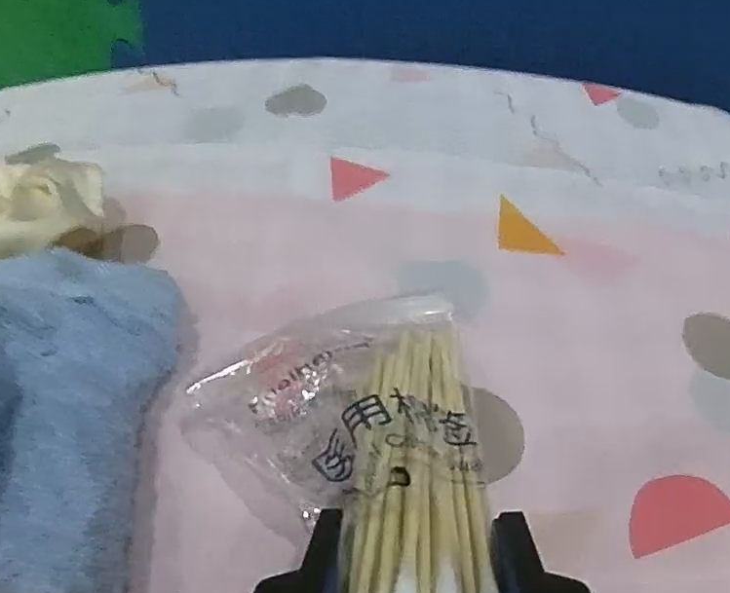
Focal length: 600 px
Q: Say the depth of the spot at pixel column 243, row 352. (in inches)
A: 6.9 in.
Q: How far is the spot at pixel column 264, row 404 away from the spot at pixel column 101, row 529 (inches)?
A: 2.1 in.
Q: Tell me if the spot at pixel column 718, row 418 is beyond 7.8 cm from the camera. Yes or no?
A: Yes.
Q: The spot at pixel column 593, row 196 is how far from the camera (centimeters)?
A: 25.1 cm.
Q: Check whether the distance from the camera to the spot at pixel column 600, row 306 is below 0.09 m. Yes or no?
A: No.
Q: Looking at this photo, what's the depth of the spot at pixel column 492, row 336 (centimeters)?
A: 19.0 cm.
